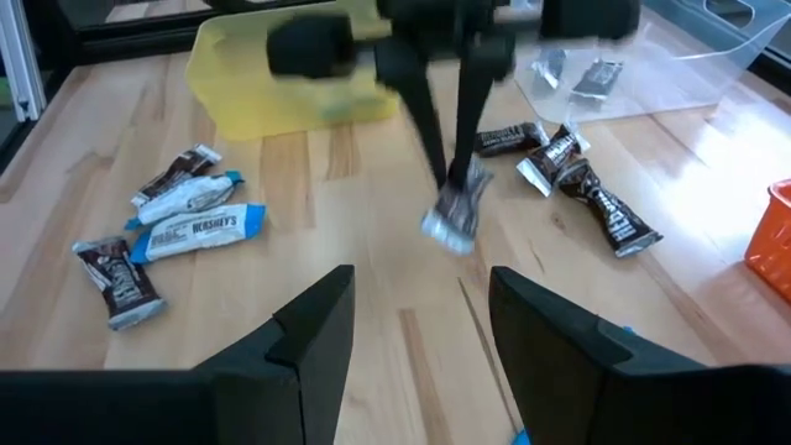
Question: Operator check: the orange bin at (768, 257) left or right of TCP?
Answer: Right.

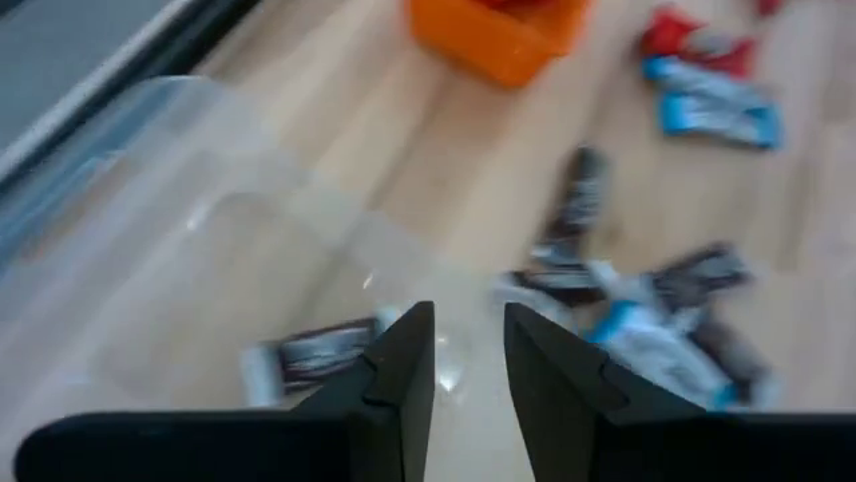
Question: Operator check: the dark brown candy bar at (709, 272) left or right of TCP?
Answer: Right.

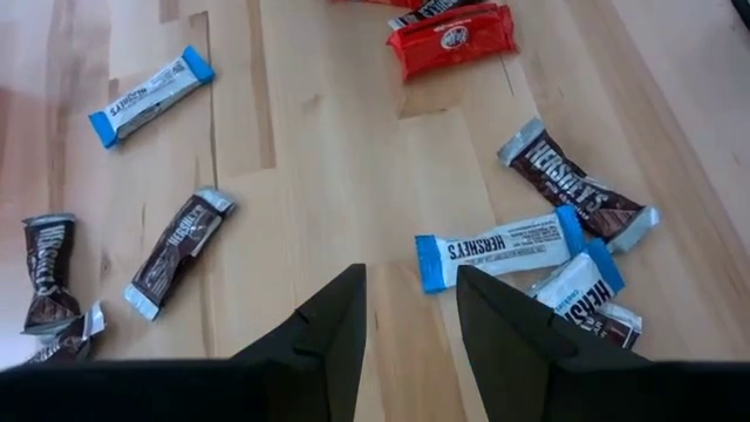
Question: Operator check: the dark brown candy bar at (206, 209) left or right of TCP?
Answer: Left.

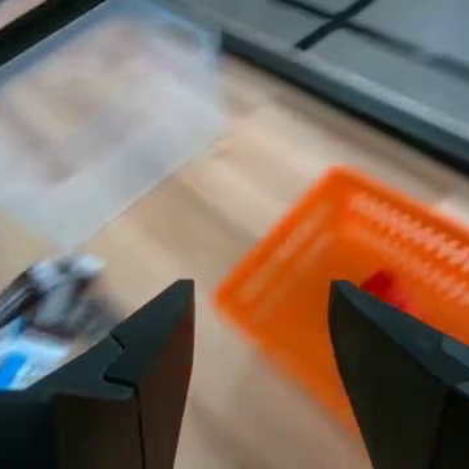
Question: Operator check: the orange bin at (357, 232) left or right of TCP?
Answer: Right.

